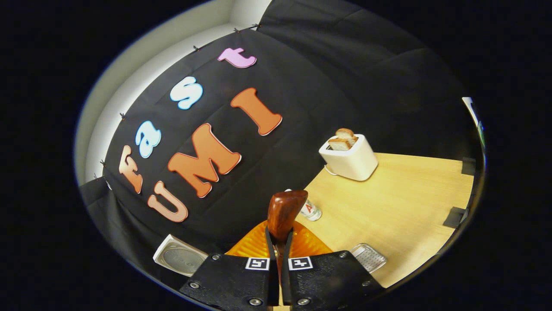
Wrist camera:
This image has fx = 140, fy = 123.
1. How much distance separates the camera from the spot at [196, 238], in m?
Around 0.749 m.
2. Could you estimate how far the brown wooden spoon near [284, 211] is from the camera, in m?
Around 0.107 m.
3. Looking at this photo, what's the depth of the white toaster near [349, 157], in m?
Around 0.395 m.
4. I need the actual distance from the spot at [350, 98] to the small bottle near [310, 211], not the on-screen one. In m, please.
Around 0.766 m.
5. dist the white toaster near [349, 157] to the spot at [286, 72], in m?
Around 0.679 m.
